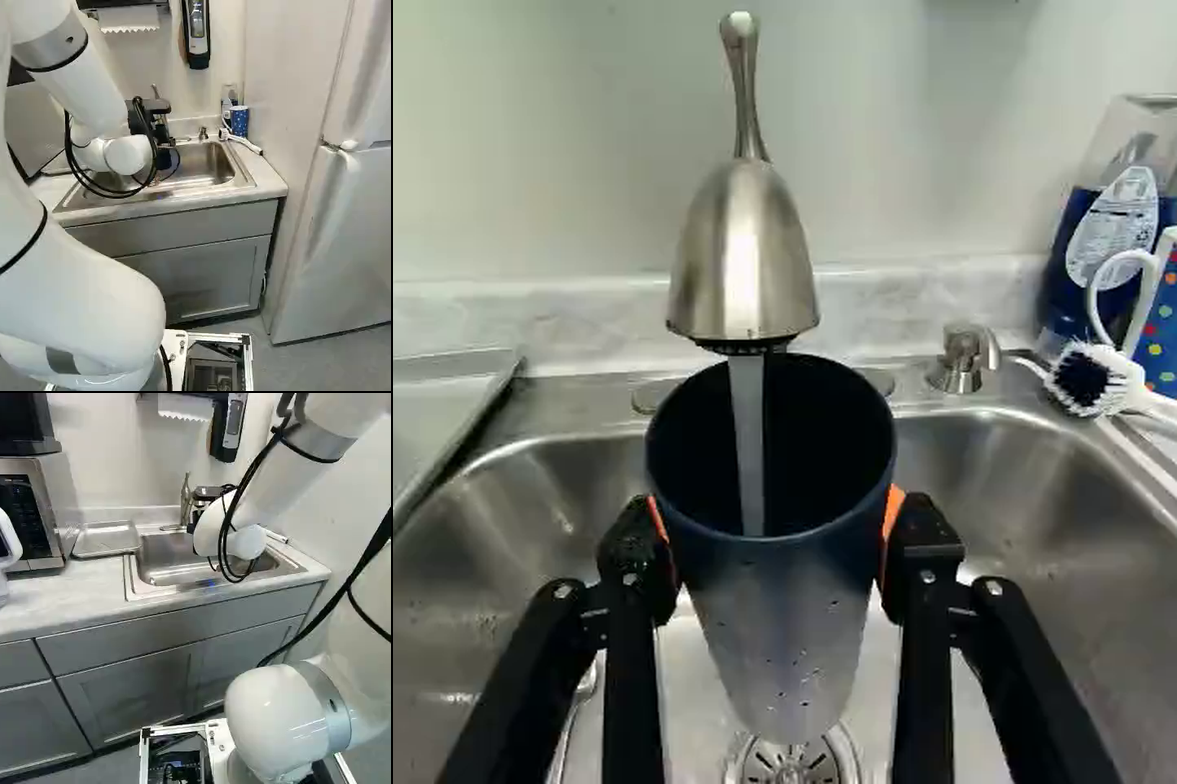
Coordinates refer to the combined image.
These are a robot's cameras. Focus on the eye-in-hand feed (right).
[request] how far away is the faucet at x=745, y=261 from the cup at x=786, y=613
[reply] 101 millimeters
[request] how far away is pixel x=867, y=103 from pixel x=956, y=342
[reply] 230 millimeters
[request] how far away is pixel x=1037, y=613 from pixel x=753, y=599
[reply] 435 millimeters
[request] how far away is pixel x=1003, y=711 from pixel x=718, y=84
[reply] 440 millimeters
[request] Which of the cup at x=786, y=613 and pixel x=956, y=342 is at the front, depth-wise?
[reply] The cup at x=786, y=613
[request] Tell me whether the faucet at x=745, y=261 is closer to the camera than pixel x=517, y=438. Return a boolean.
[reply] True
